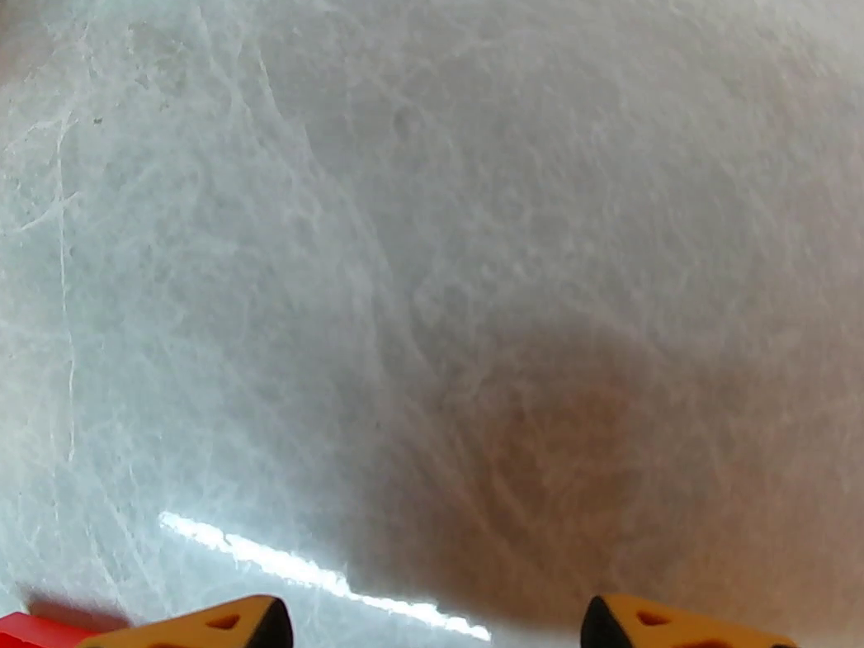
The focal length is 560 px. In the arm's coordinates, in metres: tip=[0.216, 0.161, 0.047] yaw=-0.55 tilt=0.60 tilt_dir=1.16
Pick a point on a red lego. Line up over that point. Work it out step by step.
Red lego: pixel (34, 645)
Spot straight below the gripper: (449, 543)
Gap right in the picture ≈ -0.141 m
Gap up in the picture ≈ -0.053 m
Picture right, in the arm's axes = (cos(yaw), sin(yaw)) = (cos(-0.55), sin(-0.55)) = (0.853, -0.523)
Picture up, in the arm's axes = (-sin(yaw), cos(yaw)) = (0.523, 0.853)
Move = gap right × picture right + gap up × picture up = -0.141 × (0.853, -0.523) + (-0.053) × (0.523, 0.853) = (-0.148, 0.029) m
Goal = tip + move = (0.216, 0.161) + (-0.148, 0.029) = (0.068, 0.190) m
Length of the move = √((-0.148)² + 0.029²) = 0.151 m
Lined up already (within 0.02 m)? 0.151 ≥ 0.02, so no
